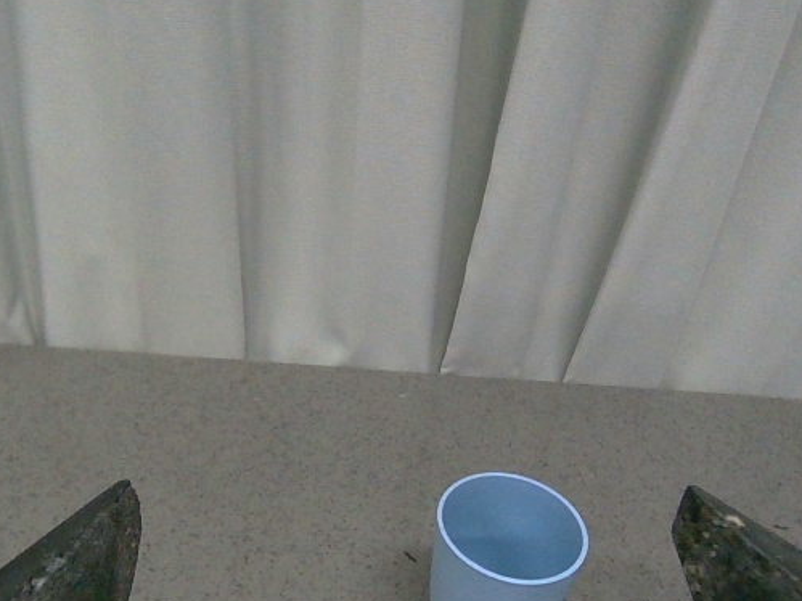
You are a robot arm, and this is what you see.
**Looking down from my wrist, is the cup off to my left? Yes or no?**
No

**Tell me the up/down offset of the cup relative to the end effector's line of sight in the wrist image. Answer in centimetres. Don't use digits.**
Twenty-one centimetres down

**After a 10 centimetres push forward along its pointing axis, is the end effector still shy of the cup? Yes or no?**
Yes

